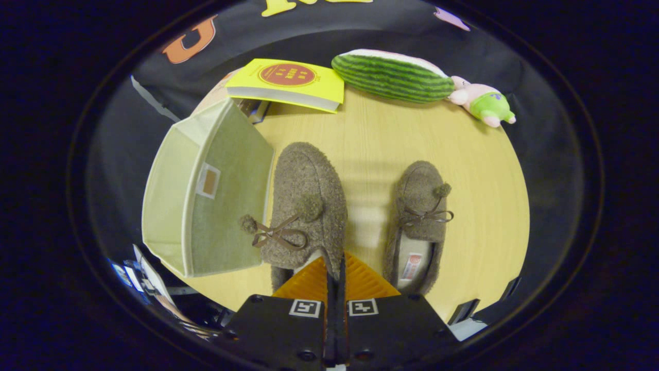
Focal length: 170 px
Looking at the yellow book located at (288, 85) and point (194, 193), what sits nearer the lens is point (194, 193).
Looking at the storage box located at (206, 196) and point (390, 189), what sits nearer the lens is the storage box located at (206, 196).
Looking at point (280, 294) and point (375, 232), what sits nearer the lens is point (280, 294).
